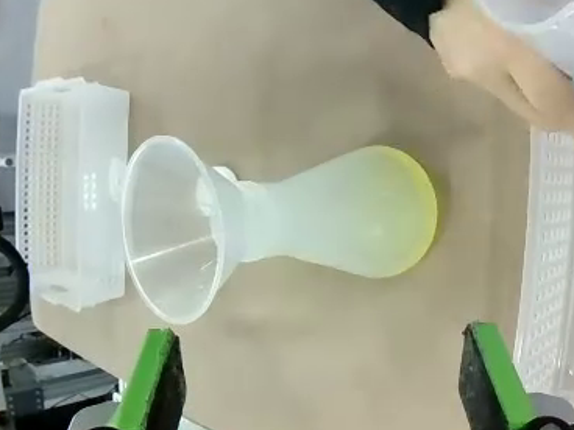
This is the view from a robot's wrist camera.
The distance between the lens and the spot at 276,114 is 52.9 centimeters.
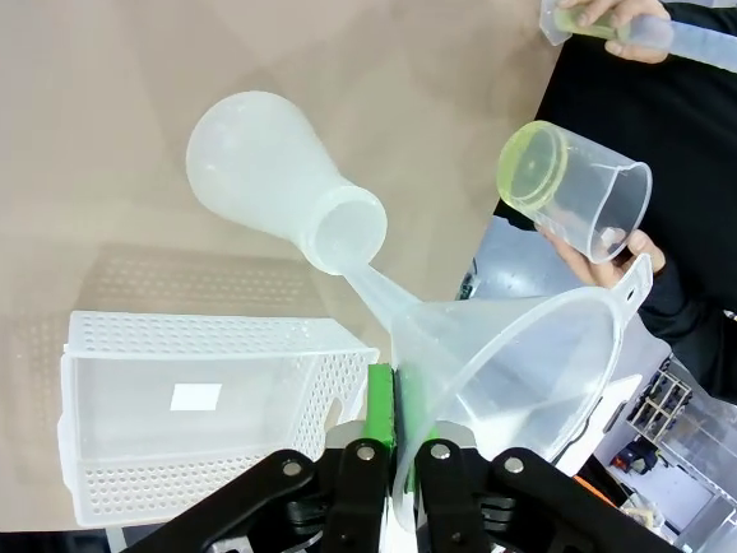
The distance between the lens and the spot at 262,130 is 29.5 centimeters.
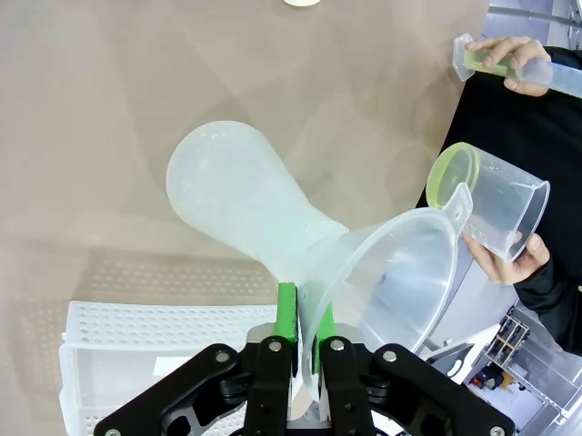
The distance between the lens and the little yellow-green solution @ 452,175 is 31.9 centimeters.
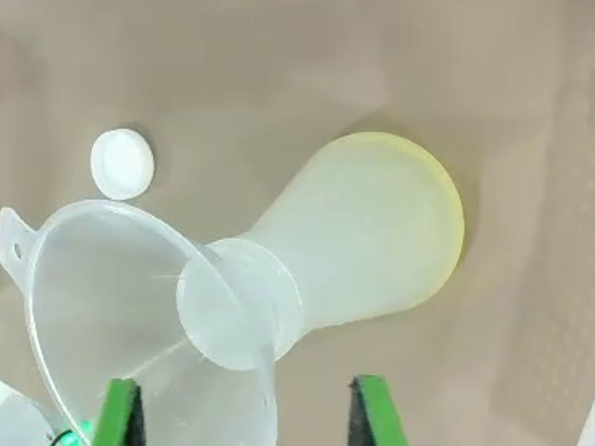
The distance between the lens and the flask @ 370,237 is 24.5 centimeters.
